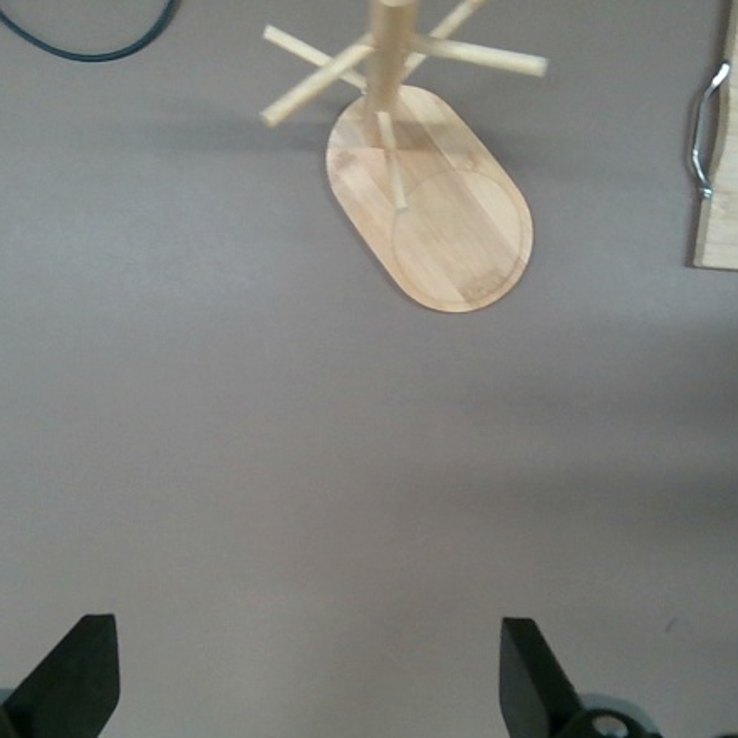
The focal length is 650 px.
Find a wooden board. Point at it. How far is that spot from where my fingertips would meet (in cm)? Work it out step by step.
Where the fingertips would meet: at (308, 655), depth ≈ 16.4 cm
Wooden board: at (453, 250), depth ≈ 59.6 cm
Ahead = object depth - fingertip depth = 59.6 - 16.4 = 43.2 cm
Right of the fingertips ≈ 10.6 cm
Down from the fingertips ≈ -20.8 cm
Distance = √(ahead² + right² + down²) = √(43.2² + 10.6² + (-20.8)²) = 49.1 cm
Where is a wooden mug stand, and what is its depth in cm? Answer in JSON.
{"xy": [423, 192], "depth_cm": 58.7}
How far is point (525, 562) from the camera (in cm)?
65.4
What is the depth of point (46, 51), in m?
0.578
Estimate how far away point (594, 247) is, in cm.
60.5
